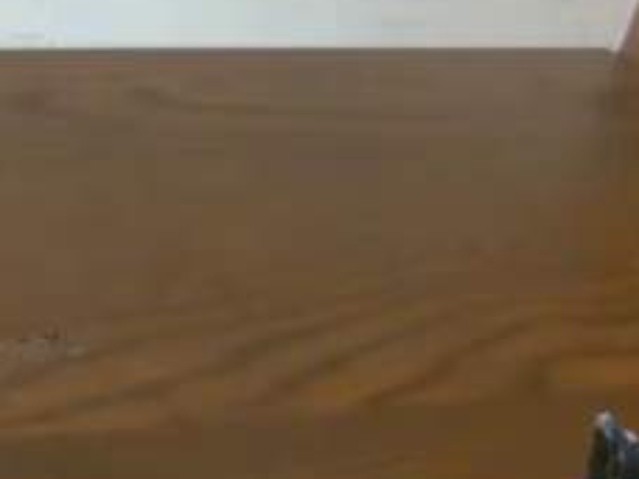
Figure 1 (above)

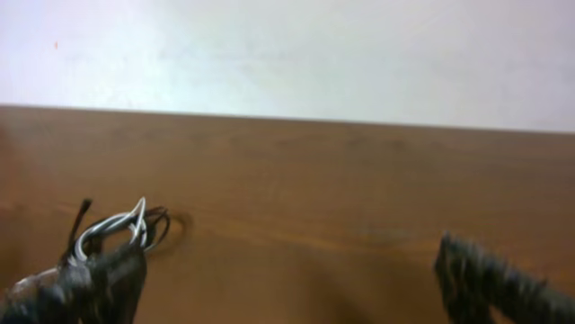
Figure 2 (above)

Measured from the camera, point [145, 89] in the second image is 26.7 inches away.
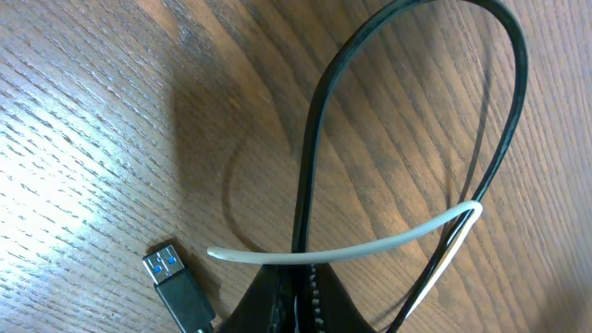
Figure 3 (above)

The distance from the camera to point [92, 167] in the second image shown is 22.0 inches.
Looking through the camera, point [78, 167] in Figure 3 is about 4.2 inches away.
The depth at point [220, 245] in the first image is 17.1 inches.
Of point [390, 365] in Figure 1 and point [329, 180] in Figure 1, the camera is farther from point [329, 180] in Figure 1.
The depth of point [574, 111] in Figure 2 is 20.8 inches.
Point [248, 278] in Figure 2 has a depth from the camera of 14.0 inches.
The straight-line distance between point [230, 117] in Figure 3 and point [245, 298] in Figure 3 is 2.9 inches.
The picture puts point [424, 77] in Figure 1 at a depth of 25.8 inches.
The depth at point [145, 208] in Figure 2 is 18.1 inches.
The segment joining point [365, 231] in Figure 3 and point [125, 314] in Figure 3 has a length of 4.8 inches.
